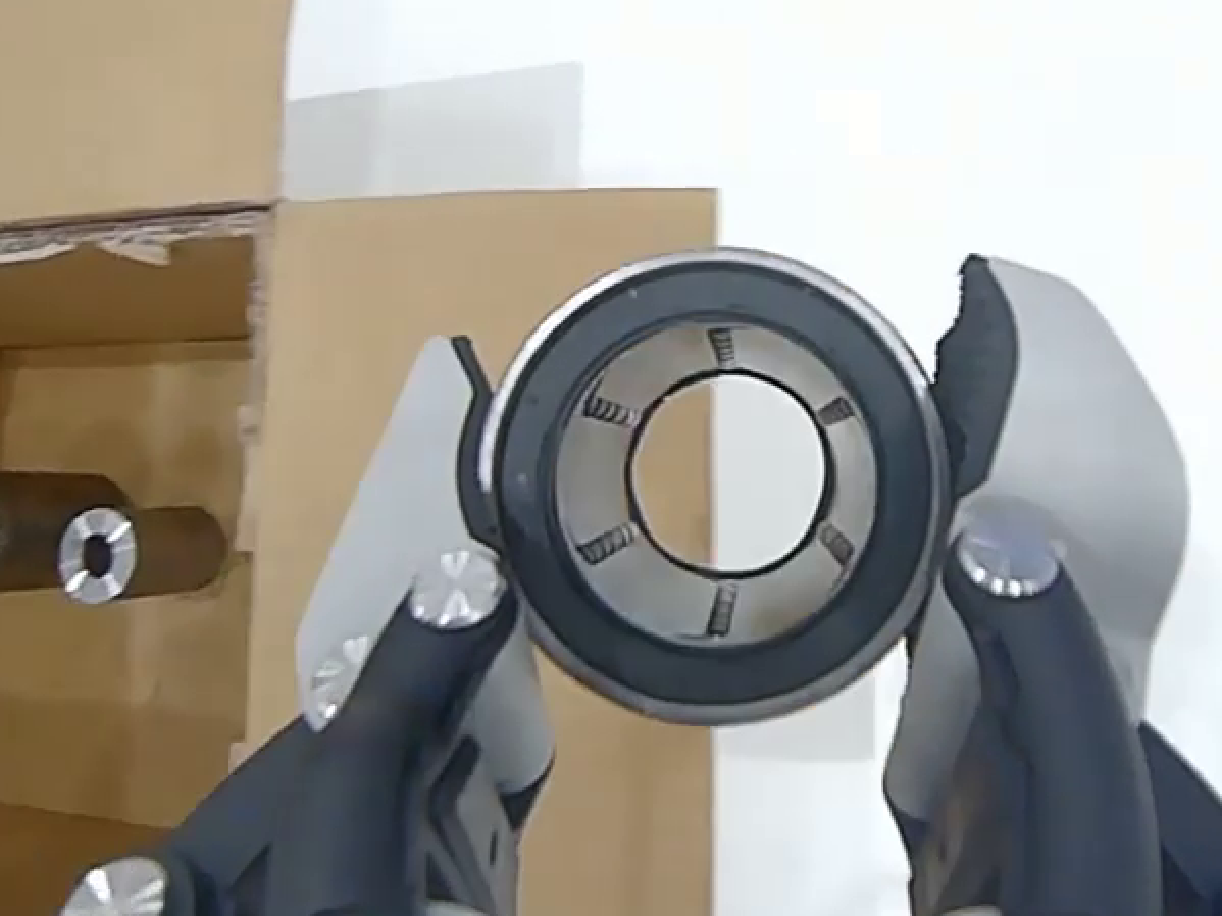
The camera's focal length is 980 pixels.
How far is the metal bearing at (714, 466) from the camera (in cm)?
10.0
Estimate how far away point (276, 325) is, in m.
0.254
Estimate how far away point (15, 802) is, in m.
0.438
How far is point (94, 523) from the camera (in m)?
0.387
